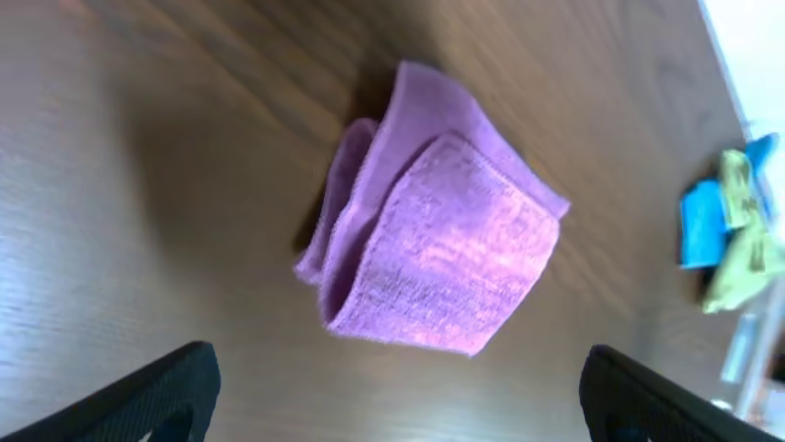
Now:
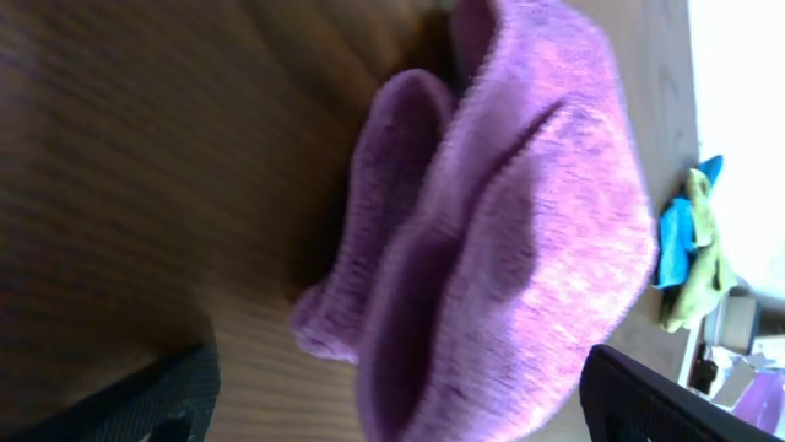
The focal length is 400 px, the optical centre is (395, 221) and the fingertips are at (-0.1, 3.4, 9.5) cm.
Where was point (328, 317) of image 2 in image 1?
[309, 262]
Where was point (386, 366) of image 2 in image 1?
[337, 284]
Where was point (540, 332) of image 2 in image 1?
[458, 277]
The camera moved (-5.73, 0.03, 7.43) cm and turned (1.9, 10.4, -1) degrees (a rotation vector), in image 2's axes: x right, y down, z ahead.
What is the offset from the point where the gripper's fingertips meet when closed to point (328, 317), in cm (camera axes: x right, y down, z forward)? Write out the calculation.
Match in image 1: (309, 262)
Lens distortion: small
Corrected for the turn = (309, 262) rotated by (-1.9, -10.4, 1) degrees = (228, 276)
Disparity in x = 228 − 328 = -100 px
Pixels from centre = 228 − 395 = -167 px
Depth = (focal length × move right − pixels from centre × move ahead) ÷ disparity = (400 × (-5.73) − (-167) × 7.43) ÷ (-100) = (-2292 − (-1240.81)) ÷ (-100) = -1051.19 ÷ (-100) = 10.5 cm
Right of the camera = (x − centre x) × depth ÷ focal length = (328 − 395) × 10.5 ÷ 400 = -1.8 cm
Down from the camera = (y − centre y) × depth ÷ focal length = (317 − 221) × 10.5 ÷ 400 = 2.5 cm
From the fingertips = (right, down, depth) − fingertips = (-1.8, 2.5, 10.5) − (-0.1, 3.4, 9.5) = (-1.7, -0.9, 1.0) cm
Between the fingers? maybe
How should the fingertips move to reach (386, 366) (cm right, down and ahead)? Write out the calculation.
Match in image 1: (337, 284)
Lens distortion: small
Corrected for the turn = (337, 284) rotated by (-1.9, -10.4, 1) degrees = (258, 299)
Disparity in x = 258 − 386 = -128 px
Pixels from centre = 258 − 395 = -137 px
Depth = (focal length × move right − pixels from centre × move ahead) ÷ disparity = (400 × (-5.73) − (-137) × 7.43) ÷ (-128) = (-2292 − (-1017.91)) ÷ (-128) = -1274.09 ÷ (-128) = 10.0 cm
Right of the camera = (x − centre x) × depth ÷ focal length = (386 − 395) × 10.0 ÷ 400 = -0.2 cm
Down from the camera = (y − centre y) × depth ÷ focal length = (366 − 221) × 10.0 ÷ 400 = 3.6 cm
From the fingertips = (right, down, depth) − fingertips = (-0.2, 3.6, 10.0) − (-0.1, 3.4, 9.5) = (-0.1, 0.2, 0.5) cm
Between the fingers? yes
